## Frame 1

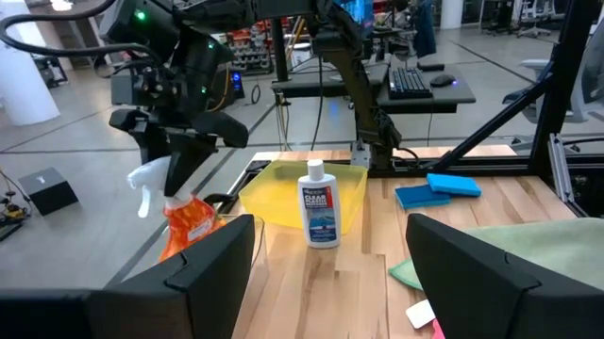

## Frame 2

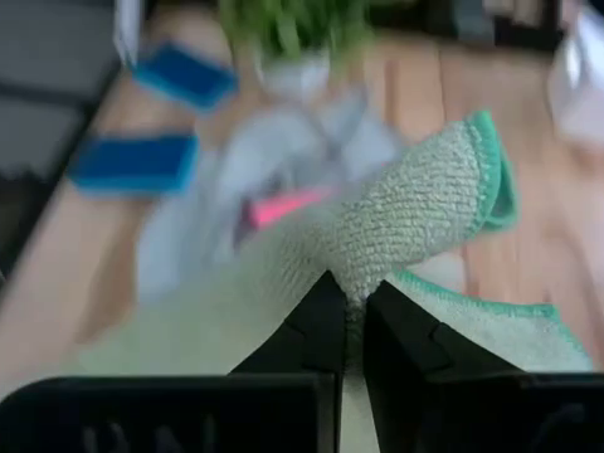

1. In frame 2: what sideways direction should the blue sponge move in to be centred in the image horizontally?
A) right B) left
A
